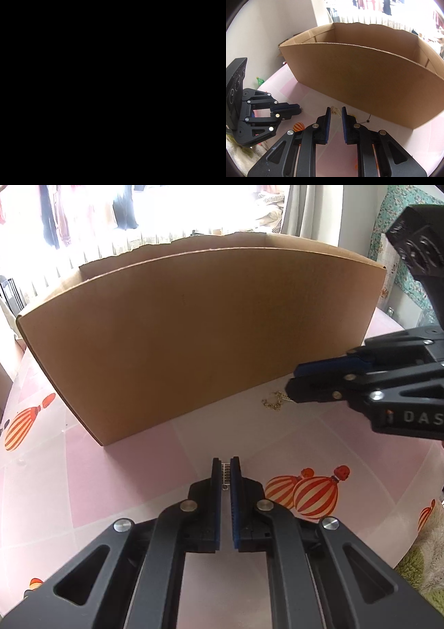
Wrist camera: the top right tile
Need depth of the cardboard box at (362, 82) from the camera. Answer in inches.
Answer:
~3.8 in
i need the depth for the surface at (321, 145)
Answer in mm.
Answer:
~117 mm
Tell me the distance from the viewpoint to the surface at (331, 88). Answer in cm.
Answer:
~14.6 cm
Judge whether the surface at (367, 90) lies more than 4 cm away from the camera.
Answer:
Yes
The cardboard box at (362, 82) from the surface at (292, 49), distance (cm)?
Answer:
~12.4 cm
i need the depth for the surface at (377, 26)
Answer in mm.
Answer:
~157 mm
